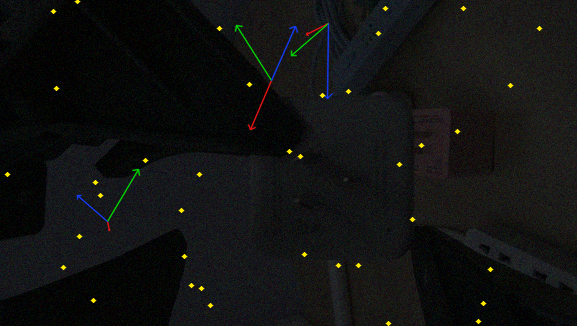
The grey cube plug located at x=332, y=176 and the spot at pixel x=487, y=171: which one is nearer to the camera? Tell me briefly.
The grey cube plug located at x=332, y=176 is in front.
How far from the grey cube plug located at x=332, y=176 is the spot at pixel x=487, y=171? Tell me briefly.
About 10.1 inches, straight-line.
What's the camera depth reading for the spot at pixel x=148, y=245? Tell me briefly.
Roughly 4.8 inches from the viewpoint.
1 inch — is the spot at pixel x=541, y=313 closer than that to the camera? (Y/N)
N
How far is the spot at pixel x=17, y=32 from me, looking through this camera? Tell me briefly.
Close to 4.8 inches.
